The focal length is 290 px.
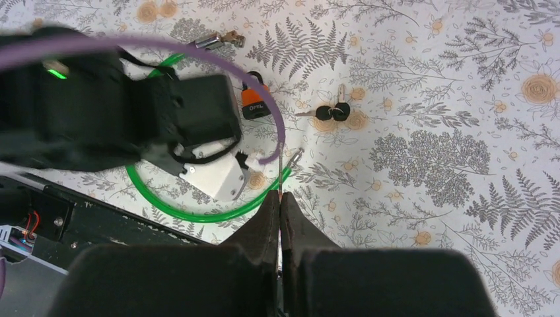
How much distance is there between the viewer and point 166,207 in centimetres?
45.2

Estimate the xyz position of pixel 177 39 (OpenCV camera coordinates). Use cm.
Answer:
(-17.8, -20.5, 47.9)

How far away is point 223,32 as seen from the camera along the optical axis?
46.4cm

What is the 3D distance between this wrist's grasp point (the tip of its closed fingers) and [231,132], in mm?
110

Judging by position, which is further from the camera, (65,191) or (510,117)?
(65,191)

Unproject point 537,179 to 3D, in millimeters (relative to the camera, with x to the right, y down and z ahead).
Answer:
(330, 23, 365)

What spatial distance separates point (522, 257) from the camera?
36.2 cm

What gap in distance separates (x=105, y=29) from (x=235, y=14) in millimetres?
246

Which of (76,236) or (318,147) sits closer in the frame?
(318,147)

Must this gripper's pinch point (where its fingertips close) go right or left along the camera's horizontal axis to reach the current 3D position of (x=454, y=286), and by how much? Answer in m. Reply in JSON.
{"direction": "right", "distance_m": 0.020}

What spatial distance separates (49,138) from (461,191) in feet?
1.43

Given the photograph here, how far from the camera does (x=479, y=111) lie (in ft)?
1.26

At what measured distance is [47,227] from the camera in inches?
19.29

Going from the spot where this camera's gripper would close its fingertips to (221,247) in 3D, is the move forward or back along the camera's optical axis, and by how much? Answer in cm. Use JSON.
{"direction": "back", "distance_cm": 11.5}

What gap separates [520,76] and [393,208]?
0.798 feet

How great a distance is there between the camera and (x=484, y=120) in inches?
15.04

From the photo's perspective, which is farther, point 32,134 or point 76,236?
point 76,236

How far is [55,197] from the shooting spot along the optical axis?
1.618ft

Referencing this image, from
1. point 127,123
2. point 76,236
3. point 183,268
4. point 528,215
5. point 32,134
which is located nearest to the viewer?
point 183,268

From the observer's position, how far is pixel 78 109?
0.516ft

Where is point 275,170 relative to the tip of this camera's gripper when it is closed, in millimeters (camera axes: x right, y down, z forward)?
(-10, -6, 281)

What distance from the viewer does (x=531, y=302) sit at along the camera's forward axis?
0.36 metres

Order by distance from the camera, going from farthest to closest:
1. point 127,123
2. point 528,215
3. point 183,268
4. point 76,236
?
point 76,236
point 528,215
point 127,123
point 183,268

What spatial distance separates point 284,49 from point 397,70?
0.17m

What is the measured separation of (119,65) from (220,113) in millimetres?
74

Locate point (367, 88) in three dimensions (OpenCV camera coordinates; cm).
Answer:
(12.3, -10.7, 41.4)

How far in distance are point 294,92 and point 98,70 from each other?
11.79 inches
